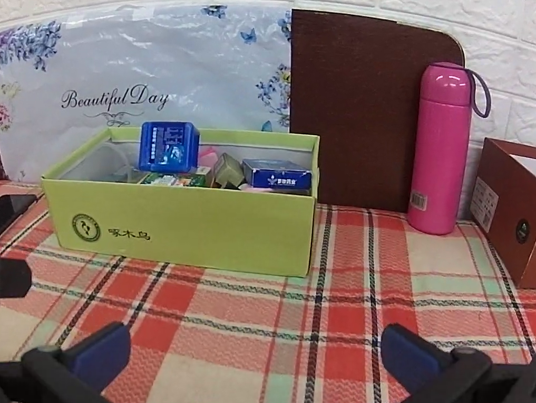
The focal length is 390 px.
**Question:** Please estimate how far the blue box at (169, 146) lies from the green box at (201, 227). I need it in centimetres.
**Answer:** 10.4 centimetres

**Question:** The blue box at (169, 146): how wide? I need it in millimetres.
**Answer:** 64 millimetres

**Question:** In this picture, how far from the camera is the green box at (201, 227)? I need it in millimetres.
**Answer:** 359 millimetres

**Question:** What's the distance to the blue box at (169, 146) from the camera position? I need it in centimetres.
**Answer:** 40.0 centimetres

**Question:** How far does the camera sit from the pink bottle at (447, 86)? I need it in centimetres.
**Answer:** 36.6 centimetres

